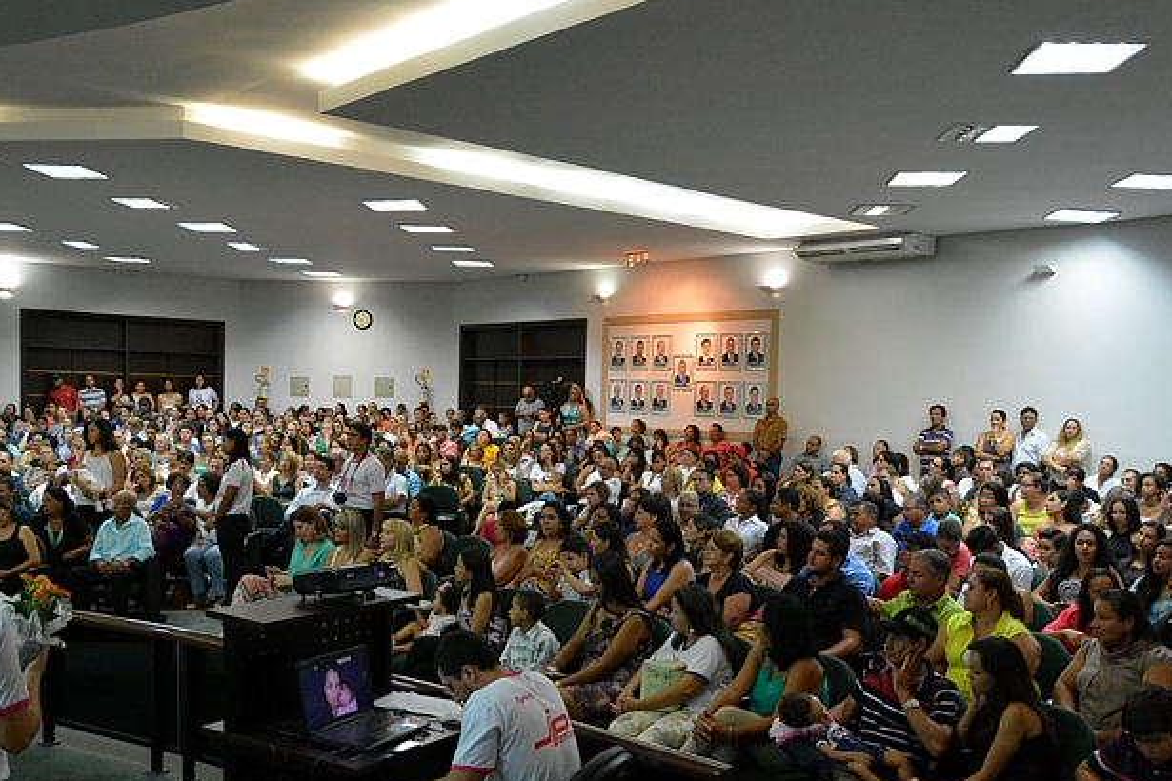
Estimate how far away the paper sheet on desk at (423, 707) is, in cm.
377.1
